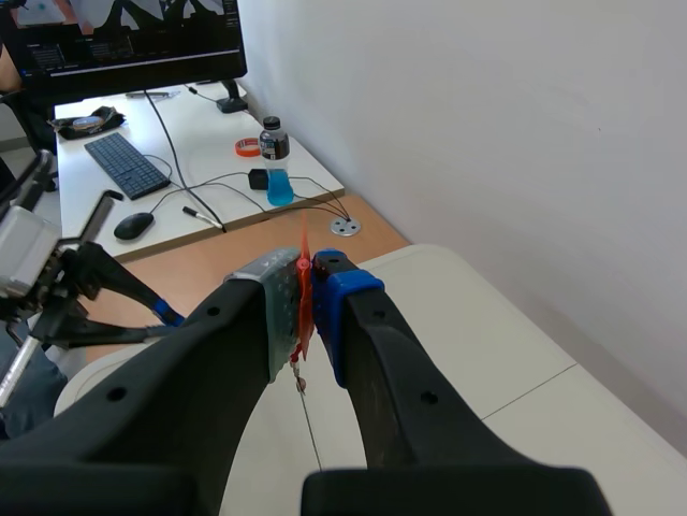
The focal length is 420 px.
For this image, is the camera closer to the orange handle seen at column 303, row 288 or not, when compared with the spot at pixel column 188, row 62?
Yes
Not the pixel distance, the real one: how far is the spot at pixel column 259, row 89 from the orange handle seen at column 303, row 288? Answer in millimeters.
That's roughly 1662 mm.
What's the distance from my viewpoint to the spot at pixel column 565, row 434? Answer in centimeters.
About 42.4 cm.
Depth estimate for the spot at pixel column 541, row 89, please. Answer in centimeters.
Estimated at 56.8 cm.
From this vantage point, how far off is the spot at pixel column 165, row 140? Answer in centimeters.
I'd say 136.3 cm.
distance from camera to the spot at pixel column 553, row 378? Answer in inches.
Around 18.6 in.
